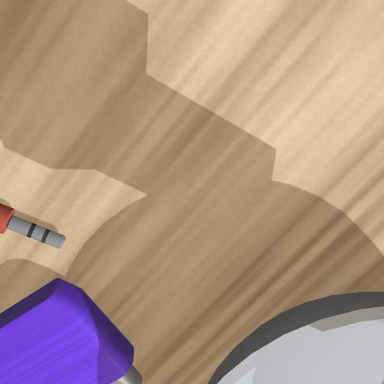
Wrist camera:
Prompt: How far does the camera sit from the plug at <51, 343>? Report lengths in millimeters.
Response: The camera is 105mm from the plug at <51, 343>.

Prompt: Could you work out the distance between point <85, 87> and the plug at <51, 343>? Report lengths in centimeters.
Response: About 6.3cm.

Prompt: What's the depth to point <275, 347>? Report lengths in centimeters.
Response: Approximately 8.6cm.

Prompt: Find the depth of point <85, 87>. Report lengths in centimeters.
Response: It's roughly 9.4cm from the lens.

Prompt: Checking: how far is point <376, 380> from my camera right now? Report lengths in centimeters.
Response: About 12.4cm.

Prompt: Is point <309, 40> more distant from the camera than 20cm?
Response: nope

